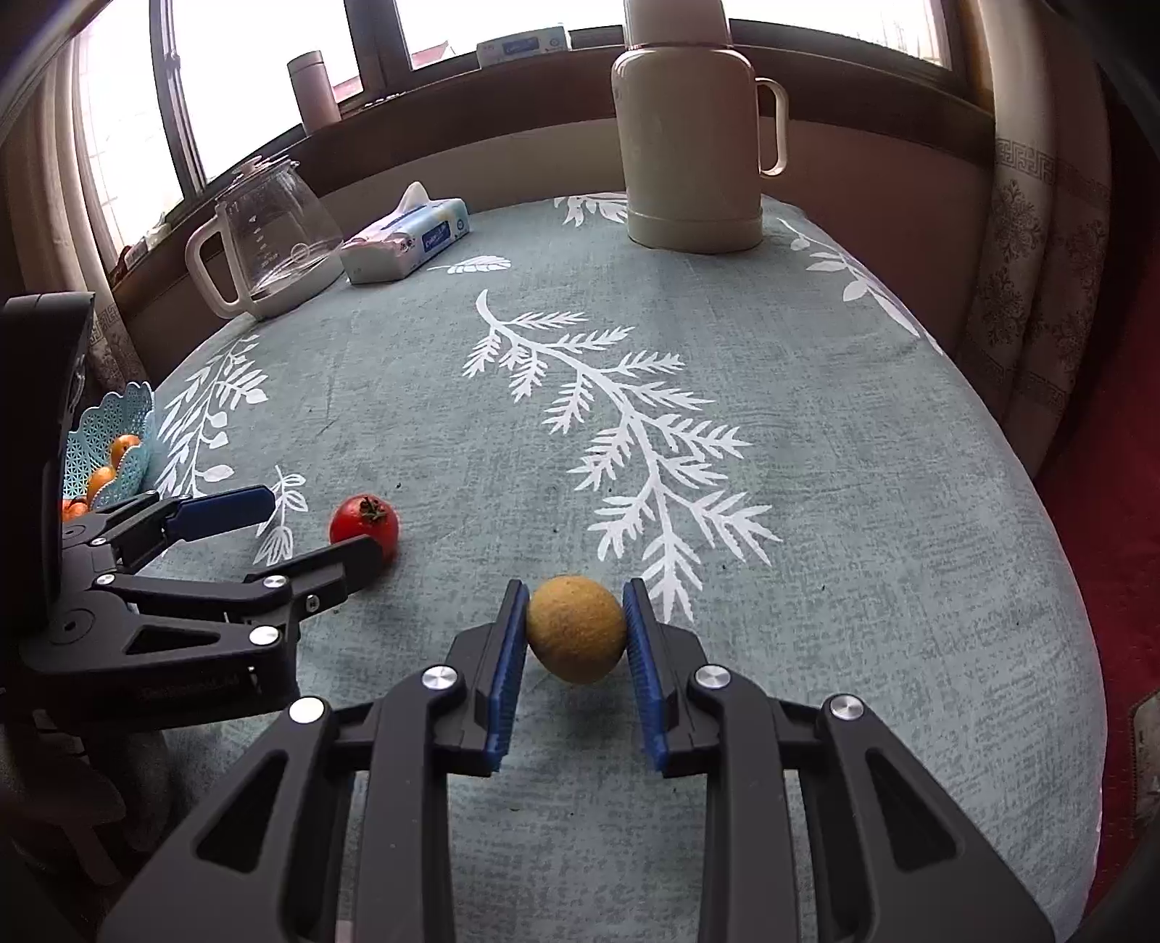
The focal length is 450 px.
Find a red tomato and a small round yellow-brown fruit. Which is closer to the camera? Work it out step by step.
Red tomato: at (364, 512), depth: about 15.2 cm
Small round yellow-brown fruit: at (573, 616), depth: about 10.3 cm
Comparison: 10.3 < 15.2
Answer: small round yellow-brown fruit
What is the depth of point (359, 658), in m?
0.136
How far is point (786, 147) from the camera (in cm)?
28.4
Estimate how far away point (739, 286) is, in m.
0.263
